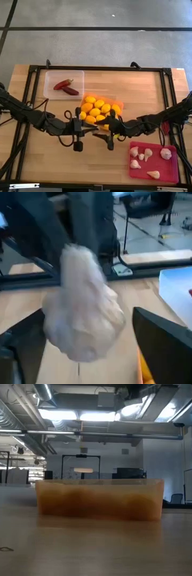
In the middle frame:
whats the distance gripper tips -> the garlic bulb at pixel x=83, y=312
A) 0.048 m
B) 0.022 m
B

